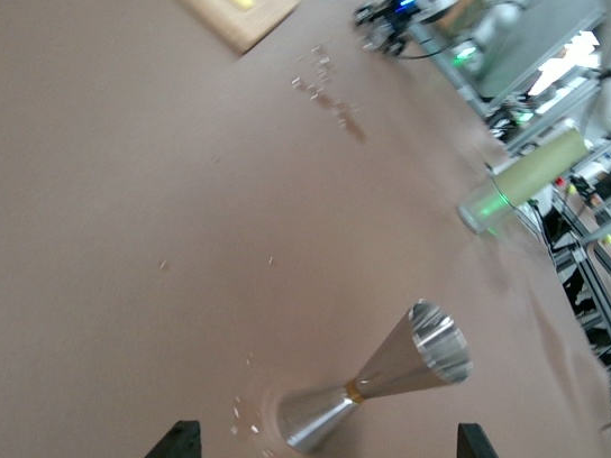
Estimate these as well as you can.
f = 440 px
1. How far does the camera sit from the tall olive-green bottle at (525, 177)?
73.8 cm
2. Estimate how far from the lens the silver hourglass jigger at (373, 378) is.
23.3 cm
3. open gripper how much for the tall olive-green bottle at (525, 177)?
6.2 cm
